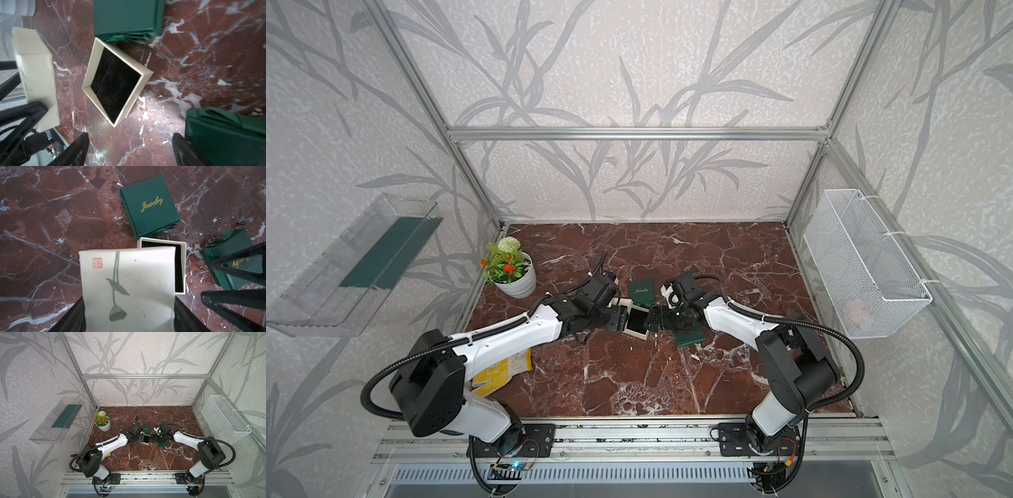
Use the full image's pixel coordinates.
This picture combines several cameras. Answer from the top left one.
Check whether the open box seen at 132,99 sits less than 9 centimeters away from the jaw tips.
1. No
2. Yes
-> 2.
